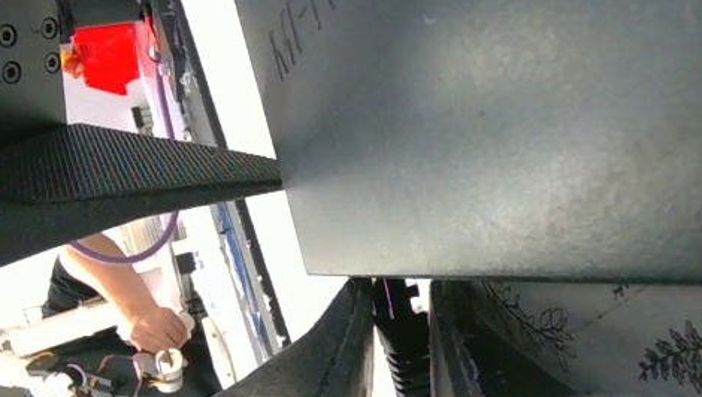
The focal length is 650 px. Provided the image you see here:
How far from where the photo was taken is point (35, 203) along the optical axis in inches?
6.17

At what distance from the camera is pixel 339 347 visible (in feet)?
0.321

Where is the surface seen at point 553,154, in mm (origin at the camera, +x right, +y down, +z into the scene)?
(19, -4, 59)

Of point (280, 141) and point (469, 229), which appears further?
point (280, 141)

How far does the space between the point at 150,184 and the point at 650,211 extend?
141mm

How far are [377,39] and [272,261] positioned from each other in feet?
0.895

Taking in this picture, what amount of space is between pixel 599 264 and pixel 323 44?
0.069 meters

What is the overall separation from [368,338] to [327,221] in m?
0.031

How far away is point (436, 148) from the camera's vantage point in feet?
0.268

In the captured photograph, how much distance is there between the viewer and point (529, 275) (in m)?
0.068

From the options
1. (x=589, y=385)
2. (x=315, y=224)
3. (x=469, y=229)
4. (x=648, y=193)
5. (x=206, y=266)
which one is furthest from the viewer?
(x=206, y=266)

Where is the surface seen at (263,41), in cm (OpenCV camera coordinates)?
(-1.9, -3.5, 14.5)

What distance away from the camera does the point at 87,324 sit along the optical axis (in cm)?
112.6

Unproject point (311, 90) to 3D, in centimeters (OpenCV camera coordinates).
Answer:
(-0.7, -2.0, 12.3)

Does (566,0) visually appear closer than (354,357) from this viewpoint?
Yes

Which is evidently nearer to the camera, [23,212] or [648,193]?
[648,193]

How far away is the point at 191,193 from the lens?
0.562ft

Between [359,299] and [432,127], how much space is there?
0.050 m

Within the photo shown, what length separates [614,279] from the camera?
0.056 metres

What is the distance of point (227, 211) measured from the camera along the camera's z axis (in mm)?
476

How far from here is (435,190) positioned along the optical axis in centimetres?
8.5

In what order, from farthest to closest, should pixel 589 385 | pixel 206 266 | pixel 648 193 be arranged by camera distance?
pixel 206 266
pixel 589 385
pixel 648 193

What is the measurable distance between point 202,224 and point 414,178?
1.935 ft
